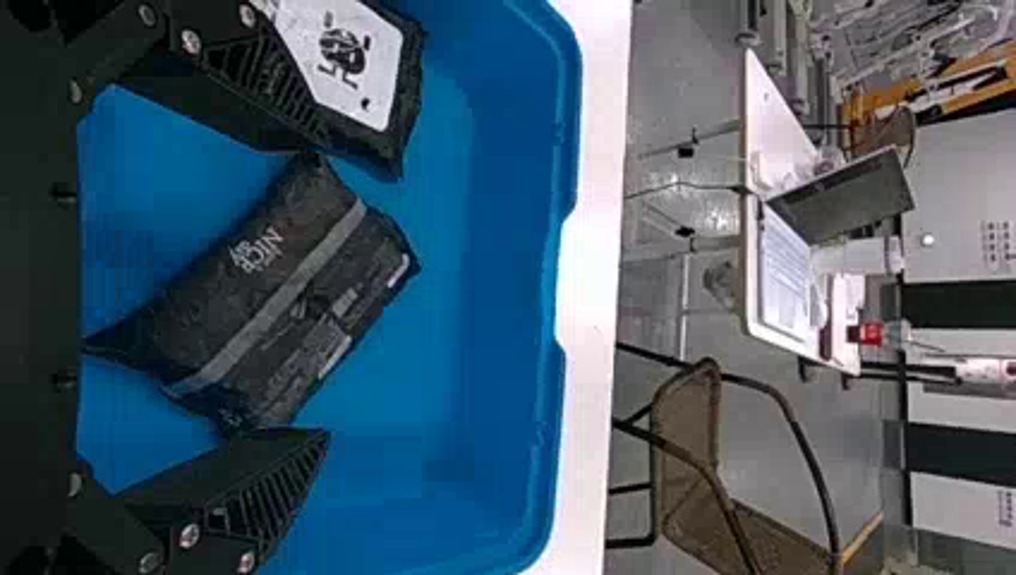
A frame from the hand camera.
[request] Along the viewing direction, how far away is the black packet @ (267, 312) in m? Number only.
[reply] 0.22
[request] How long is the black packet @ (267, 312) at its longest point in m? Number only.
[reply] 0.12
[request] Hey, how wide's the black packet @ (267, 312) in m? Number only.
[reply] 0.07
